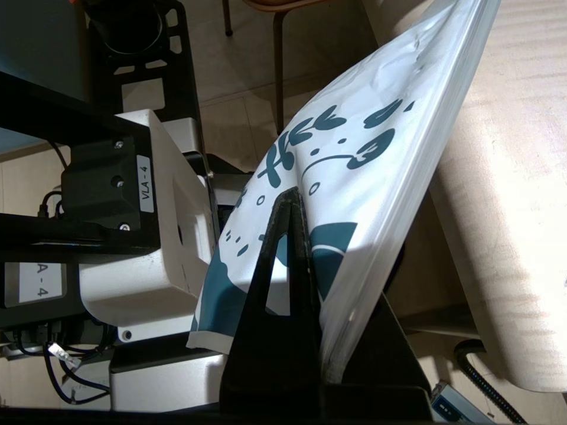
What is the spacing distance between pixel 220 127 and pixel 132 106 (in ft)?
2.302

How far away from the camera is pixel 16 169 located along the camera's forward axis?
1287 millimetres

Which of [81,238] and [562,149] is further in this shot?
[562,149]

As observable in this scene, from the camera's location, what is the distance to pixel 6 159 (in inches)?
51.05

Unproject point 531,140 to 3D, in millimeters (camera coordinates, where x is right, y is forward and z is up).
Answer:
(195, 302, 57)

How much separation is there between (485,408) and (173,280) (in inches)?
39.03

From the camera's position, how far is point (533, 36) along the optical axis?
0.323 metres

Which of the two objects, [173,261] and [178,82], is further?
[178,82]

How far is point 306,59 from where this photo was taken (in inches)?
49.71

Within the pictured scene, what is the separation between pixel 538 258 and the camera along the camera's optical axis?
28.1 centimetres

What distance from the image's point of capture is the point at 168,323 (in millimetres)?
466

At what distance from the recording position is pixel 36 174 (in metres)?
1.272

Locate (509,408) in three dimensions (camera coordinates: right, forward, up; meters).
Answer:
(0.537, 0.910, -0.467)

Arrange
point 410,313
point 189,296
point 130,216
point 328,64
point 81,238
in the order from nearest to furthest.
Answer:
point 81,238, point 130,216, point 189,296, point 410,313, point 328,64

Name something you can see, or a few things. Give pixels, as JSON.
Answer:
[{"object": "teal leaf prints", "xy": [367, 153]}]

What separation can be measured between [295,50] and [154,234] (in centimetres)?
117.5

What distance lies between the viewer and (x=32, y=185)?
4.150 ft

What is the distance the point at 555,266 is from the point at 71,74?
3.805ft
